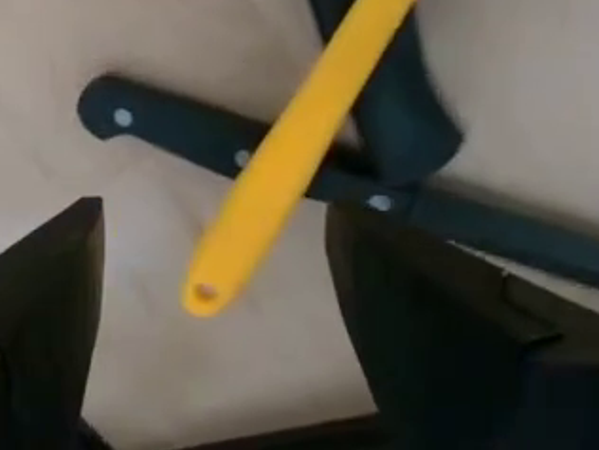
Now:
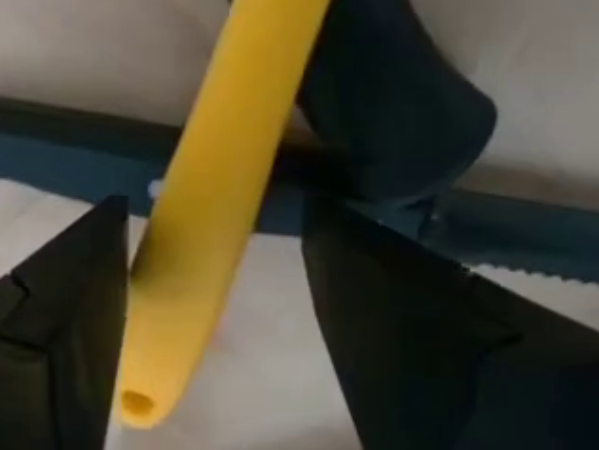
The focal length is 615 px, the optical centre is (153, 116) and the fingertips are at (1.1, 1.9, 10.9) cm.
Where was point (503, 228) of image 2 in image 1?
[462, 216]
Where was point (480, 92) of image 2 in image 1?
[454, 121]
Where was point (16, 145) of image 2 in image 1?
[152, 112]
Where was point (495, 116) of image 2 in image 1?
[461, 140]
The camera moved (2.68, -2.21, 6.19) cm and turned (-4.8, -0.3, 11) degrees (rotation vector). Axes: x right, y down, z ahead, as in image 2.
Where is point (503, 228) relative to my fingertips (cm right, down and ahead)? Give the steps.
Same point in image 1: (462, 216)
Lens distortion: small
Without the rotation = (462, 216) rotated by (4.8, 0.3, -11) degrees = (473, 104)
Shift in y = 104 - 228 = -124 px
Pixels from centre = 104 - 116 = -12 px
Depth = (focal length * move down - pixels from centre * move ahead) / shift = (615 * (-2.21) - (-12) * 6.19) / (-124) = (-1359.15 - (-74.28)) / (-124) = -1284.87 / (-124) = 10.4 cm
Right of the camera = (x - centre x) * depth / focal length = (503 - 153) * 10.4 / 615 = 5.9 cm
Down from the camera = (y - centre y) * depth / focal length = (228 - 116) * 10.4 / 615 = 1.9 cm
Offset = (right, down, depth) - fingertips = (5.9, 1.9, 10.4) - (1.1, 1.9, 10.9) = (4.8, 0.0, -0.5) cm
Between the fingers? maybe
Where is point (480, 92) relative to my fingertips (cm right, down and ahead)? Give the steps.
Same point in image 1: (454, 121)
Lens distortion: small
Without the rotation = (454, 121) rotated by (4.8, 0.3, -11) degrees = (450, 11)
Shift in y = 11 - 92 = -81 px
Pixels from centre = 11 - 116 = -105 px
Depth = (focal length * move down - pixels from centre * move ahead) / shift = (615 * (-2.21) - (-105) * 6.19) / (-81) = (-1359.15 - (-649.95)) / (-81) = -709.2 / (-81) = 8.8 cm
Right of the camera = (x - centre x) * depth / focal length = (480 - 153) * 8.8 / 615 = 4.7 cm
Down from the camera = (y - centre y) * depth / focal length = (92 - 116) * 8.8 / 615 = -0.3 cm
Offset = (right, down, depth) - fingertips = (4.7, -0.3, 8.8) - (1.1, 1.9, 10.9) = (3.6, -2.2, -2.1) cm
Between the fingers? no
